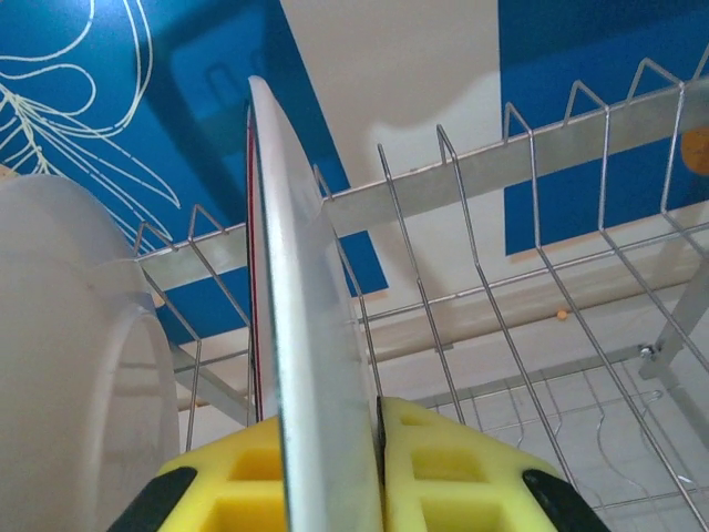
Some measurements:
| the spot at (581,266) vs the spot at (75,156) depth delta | 0.170m. |
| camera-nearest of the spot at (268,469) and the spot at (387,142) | The spot at (268,469). |
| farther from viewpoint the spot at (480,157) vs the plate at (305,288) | The spot at (480,157). |
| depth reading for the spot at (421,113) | 0.311m. |
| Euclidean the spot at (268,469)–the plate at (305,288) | 0.035m. |
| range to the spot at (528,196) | 0.385m. |
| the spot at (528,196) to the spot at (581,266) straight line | 0.143m. |
